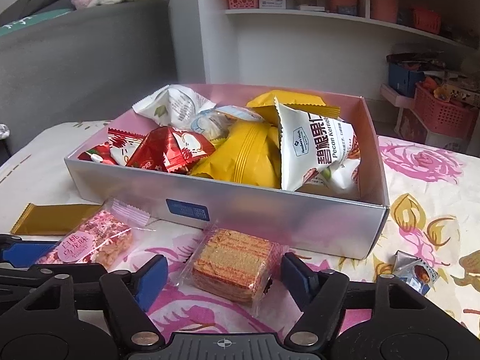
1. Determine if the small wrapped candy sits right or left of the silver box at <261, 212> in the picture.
Right.
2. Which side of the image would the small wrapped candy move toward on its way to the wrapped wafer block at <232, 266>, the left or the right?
Left.
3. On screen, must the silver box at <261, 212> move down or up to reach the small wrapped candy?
Down.
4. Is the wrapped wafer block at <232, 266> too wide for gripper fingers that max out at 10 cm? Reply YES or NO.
NO.
